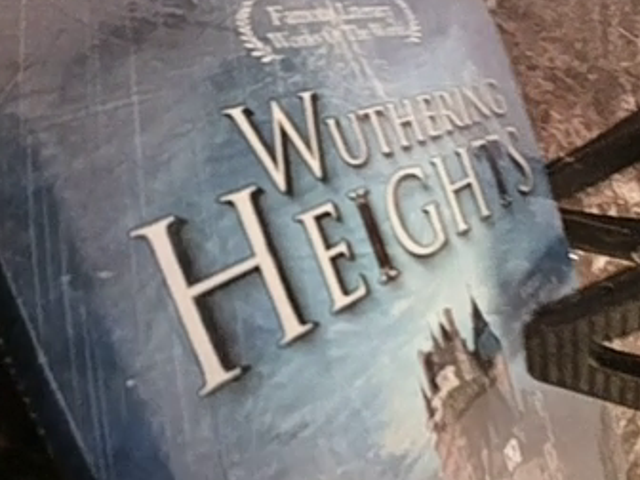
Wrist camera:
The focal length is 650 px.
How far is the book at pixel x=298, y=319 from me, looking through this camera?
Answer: approx. 4.1 inches
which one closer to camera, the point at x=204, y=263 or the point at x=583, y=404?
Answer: the point at x=204, y=263
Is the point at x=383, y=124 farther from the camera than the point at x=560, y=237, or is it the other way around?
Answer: the point at x=560, y=237
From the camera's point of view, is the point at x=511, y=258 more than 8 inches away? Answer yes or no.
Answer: no
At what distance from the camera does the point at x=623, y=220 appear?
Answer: approx. 7.4 inches
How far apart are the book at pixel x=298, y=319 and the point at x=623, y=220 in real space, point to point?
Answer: approx. 5.2 inches
